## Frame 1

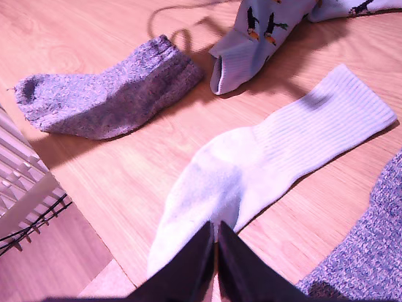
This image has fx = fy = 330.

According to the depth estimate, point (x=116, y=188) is 31.2 cm from the camera.
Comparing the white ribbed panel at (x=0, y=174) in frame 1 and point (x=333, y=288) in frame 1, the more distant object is the white ribbed panel at (x=0, y=174) in frame 1.
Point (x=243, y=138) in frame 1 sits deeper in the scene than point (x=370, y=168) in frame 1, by 4.5 cm.
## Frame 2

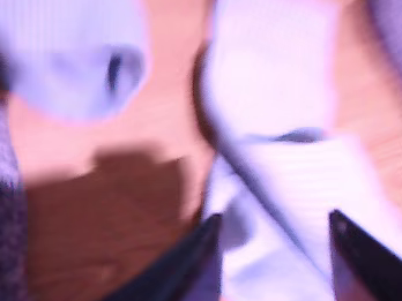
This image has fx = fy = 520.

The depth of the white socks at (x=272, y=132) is 23.2 cm.
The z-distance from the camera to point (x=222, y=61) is 23.0 cm.
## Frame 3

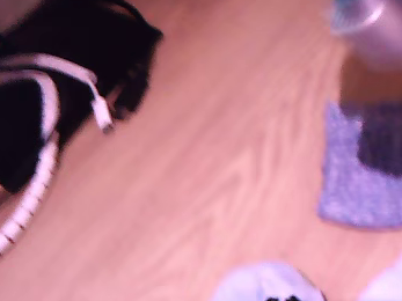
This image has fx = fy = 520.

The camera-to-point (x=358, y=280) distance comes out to 26.7 cm.
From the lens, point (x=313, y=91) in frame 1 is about 29.4 cm away.
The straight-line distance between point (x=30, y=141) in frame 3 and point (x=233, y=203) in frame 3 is 19.2 cm.
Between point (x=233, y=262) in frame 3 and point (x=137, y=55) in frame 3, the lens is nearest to point (x=233, y=262) in frame 3.
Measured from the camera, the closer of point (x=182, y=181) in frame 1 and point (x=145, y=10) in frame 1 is point (x=182, y=181) in frame 1.
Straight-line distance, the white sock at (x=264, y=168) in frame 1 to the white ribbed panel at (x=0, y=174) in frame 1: 116.0 cm.
